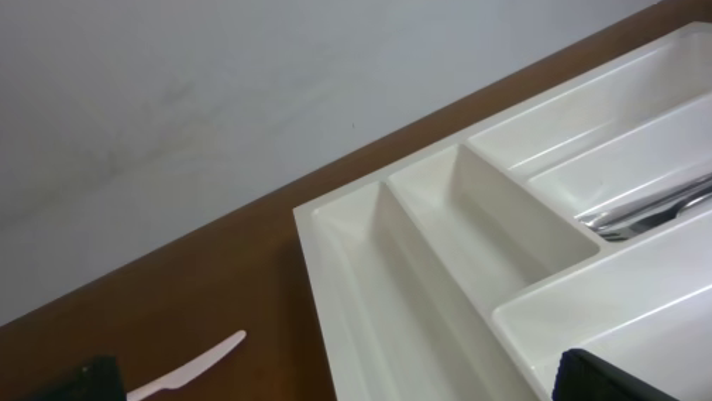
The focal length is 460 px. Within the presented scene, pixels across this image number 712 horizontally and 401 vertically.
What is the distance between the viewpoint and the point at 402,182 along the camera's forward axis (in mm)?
438

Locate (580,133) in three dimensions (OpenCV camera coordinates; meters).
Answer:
(0.218, -0.065, 0.453)

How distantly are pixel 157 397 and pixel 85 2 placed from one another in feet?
1.392

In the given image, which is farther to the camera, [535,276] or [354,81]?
[354,81]

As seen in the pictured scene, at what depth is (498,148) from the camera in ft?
1.453

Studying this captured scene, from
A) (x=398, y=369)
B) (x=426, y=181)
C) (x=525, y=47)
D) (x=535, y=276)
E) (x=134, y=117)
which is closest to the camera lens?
(x=398, y=369)

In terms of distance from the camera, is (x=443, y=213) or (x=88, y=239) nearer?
(x=443, y=213)

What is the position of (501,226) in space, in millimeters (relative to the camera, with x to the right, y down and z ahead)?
(122, 22, 389)

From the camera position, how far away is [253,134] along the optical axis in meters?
0.596

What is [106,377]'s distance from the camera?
0.087 m

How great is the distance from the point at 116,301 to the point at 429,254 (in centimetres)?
39.9

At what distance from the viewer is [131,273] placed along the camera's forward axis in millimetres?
585

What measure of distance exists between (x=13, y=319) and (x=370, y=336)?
553 millimetres

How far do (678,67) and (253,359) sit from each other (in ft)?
1.565

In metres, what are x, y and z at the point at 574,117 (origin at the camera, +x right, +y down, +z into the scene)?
(0.209, -0.079, 0.446)

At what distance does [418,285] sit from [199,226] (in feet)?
1.214

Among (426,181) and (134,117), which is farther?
(134,117)

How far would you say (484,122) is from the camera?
448 millimetres

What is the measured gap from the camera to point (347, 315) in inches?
12.39

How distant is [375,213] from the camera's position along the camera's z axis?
0.440 metres

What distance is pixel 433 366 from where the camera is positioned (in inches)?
11.86

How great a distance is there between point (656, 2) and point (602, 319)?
1.986ft

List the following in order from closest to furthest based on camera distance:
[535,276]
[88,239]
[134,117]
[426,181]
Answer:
1. [535,276]
2. [426,181]
3. [134,117]
4. [88,239]
